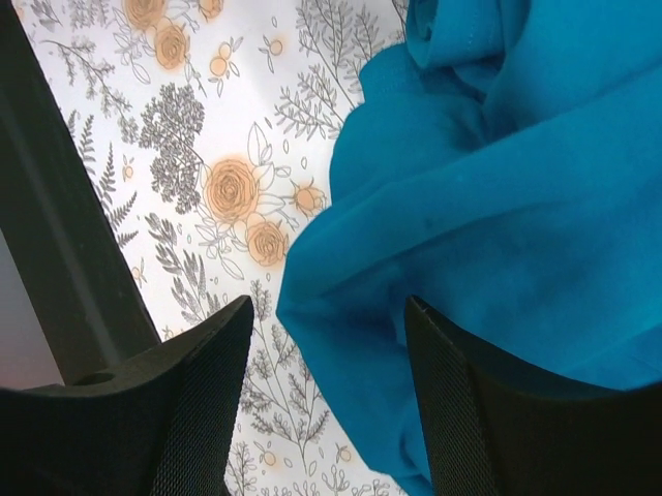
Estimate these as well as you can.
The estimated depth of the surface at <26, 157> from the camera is 33.6 centimetres.
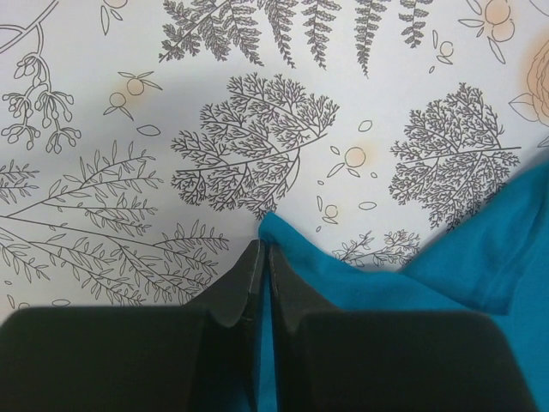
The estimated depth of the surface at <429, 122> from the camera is 14.4 centimetres.
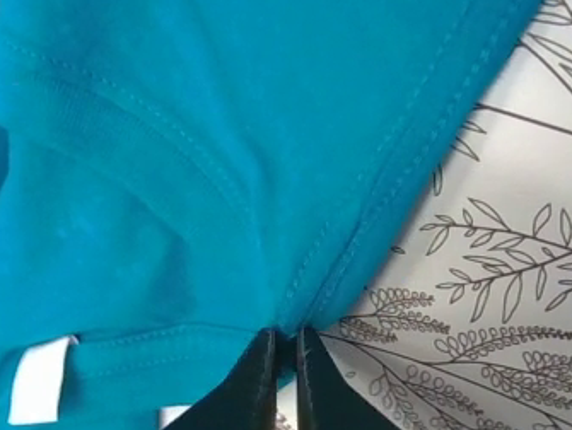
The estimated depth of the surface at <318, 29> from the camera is 12.8 centimetres.
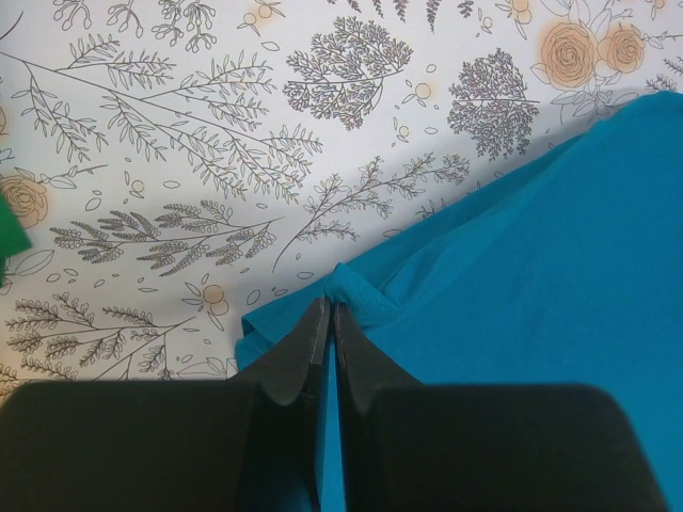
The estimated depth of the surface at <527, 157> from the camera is 25.4 centimetres.
